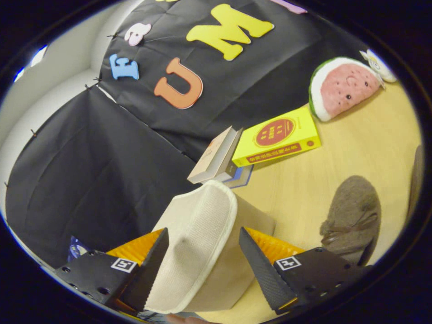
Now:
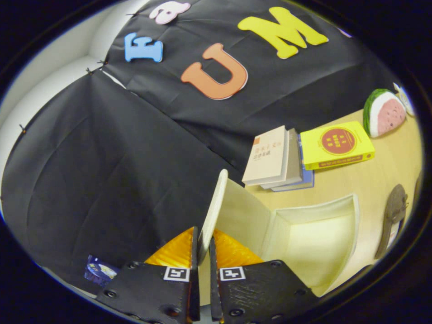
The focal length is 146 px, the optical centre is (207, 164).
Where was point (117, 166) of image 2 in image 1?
[106, 168]
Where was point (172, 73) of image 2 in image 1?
[147, 88]
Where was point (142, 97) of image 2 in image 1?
[128, 110]
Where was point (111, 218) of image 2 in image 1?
[98, 210]
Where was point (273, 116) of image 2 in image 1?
[232, 118]
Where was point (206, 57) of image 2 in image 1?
[169, 72]
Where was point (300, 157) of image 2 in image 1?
[232, 154]
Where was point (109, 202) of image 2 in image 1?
[97, 196]
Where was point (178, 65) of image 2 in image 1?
[151, 81]
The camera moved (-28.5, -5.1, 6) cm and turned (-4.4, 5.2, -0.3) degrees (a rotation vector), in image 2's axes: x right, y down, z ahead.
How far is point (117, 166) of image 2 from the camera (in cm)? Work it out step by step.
In image 1: (106, 168)
Lens distortion: too large to triangulate
Depth ≈ 75.1 cm
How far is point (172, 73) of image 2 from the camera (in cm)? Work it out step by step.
In image 1: (147, 88)
Lens distortion: too large to triangulate
Depth ≈ 70.1 cm
